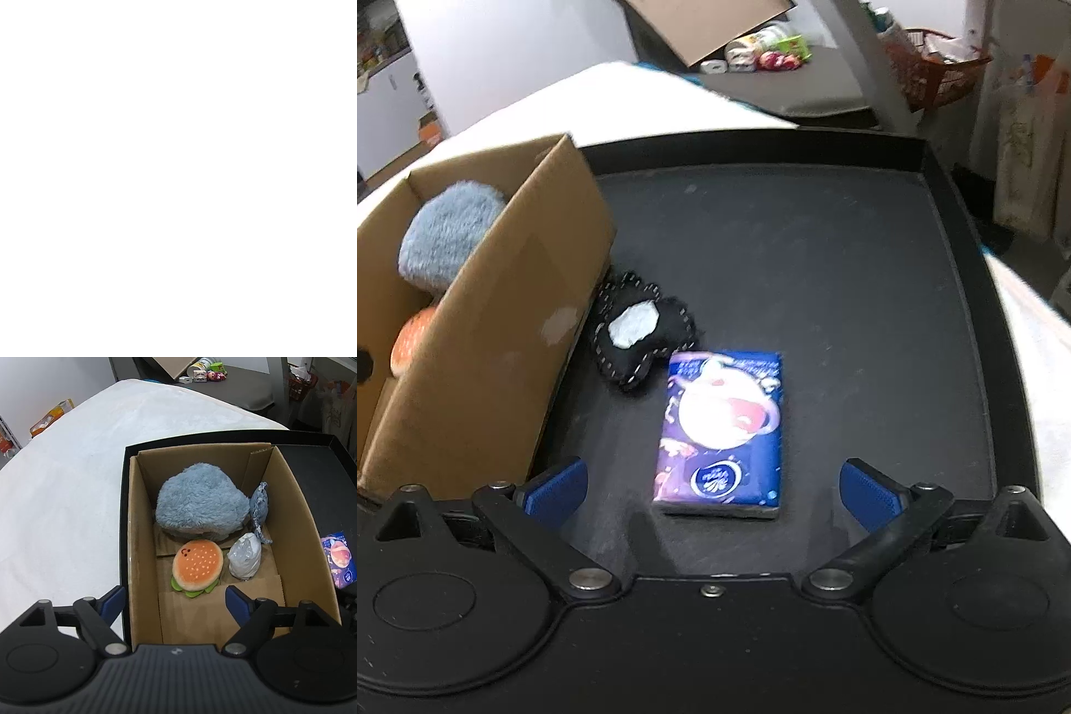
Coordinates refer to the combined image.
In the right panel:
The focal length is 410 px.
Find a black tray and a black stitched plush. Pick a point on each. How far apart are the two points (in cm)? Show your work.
Black tray: at (839, 264), depth: about 23.8 cm
Black stitched plush: at (641, 328), depth: about 20.8 cm
Gap across the image: about 12.3 cm
Depth gap = 23.8 - 20.8 = 3.0 cm
Distance = sqrt(gap across the image^2 + depth gap^2) = sqrt(12.3^2 + 3.0^2) = 12.7 cm
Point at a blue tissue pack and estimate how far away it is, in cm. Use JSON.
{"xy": [721, 433], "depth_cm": 16.8}
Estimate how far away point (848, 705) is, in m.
0.033
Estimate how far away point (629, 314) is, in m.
0.215
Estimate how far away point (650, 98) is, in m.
0.446
